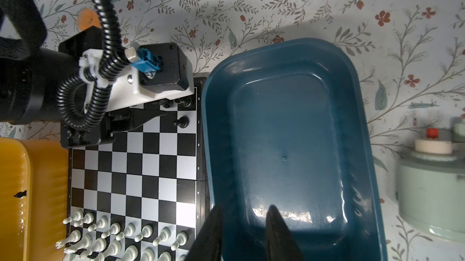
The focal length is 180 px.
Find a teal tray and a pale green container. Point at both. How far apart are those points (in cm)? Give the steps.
Teal tray: pixel (359, 122), depth ≈ 16.8 cm
Pale green container: pixel (457, 200), depth ≈ 15.4 cm
Offset across the image ≈ 9.6 cm
Depth offset = 16.8 - 15.4 = 1.4 cm
Straight-line distance = √(offset across the image² + depth offset²) = √(9.6² + 1.4²) = 9.7 cm
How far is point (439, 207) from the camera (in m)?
0.160
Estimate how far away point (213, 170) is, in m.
0.208
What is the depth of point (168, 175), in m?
0.276
